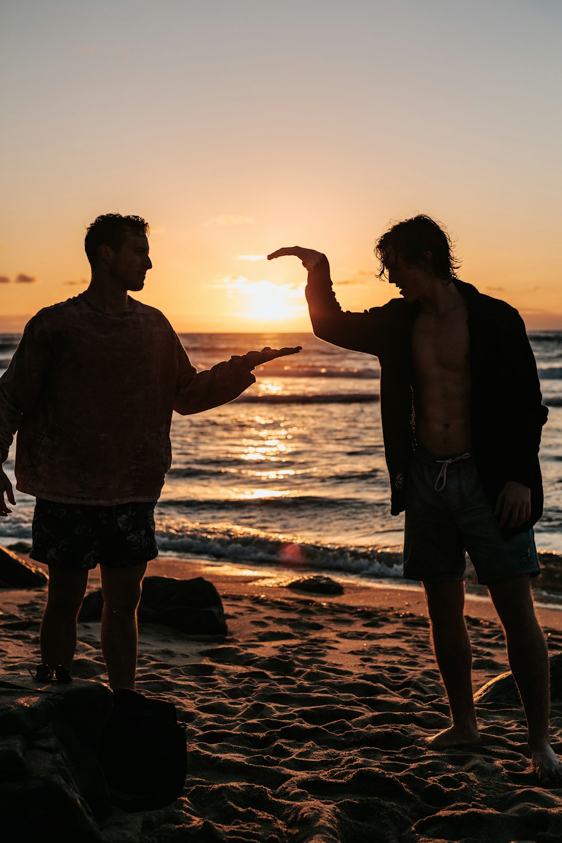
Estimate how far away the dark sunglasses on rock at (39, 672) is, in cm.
274.0
